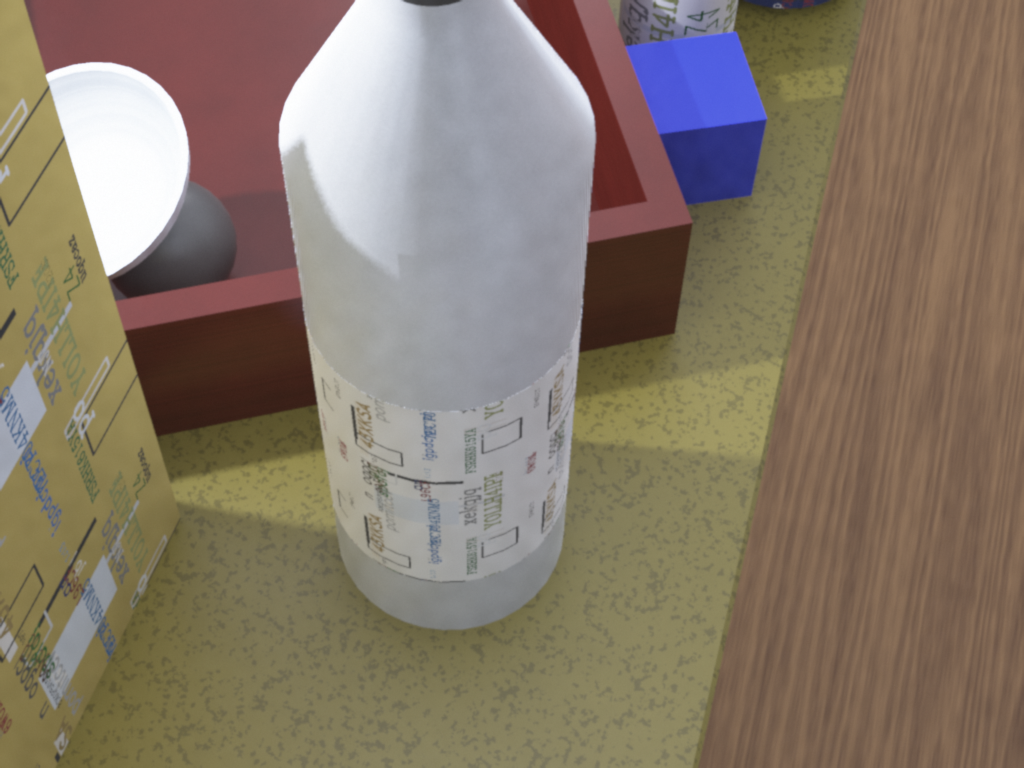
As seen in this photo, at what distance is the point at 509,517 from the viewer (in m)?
0.597

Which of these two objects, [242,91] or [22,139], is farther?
[242,91]

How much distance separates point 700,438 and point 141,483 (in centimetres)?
22.3

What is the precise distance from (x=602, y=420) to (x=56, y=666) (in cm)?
23.7

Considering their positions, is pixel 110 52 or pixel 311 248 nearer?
pixel 311 248

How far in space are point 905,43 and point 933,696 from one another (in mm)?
711

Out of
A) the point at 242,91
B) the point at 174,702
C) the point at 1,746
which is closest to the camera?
the point at 1,746

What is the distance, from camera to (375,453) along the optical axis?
56.1 cm

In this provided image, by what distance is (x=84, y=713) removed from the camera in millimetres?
639

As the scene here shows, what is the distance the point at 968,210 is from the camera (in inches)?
65.40

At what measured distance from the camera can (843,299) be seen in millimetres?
1603

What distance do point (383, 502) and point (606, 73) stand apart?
0.733 ft

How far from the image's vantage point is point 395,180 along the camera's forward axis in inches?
17.90

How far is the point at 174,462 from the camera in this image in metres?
0.697

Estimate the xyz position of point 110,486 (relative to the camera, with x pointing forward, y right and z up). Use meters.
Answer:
(0.602, -0.138, -0.035)

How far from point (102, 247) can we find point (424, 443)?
0.208 metres

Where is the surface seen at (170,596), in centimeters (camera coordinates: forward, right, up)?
(66.5, -13.0, -8.1)

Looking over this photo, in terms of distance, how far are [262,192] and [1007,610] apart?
884 mm

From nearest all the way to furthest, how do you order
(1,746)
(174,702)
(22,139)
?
(22,139) → (1,746) → (174,702)

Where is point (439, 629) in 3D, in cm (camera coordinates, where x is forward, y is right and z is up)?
(65.9, -2.7, -9.2)

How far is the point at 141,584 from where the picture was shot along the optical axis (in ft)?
2.166

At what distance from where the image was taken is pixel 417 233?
1.512 feet
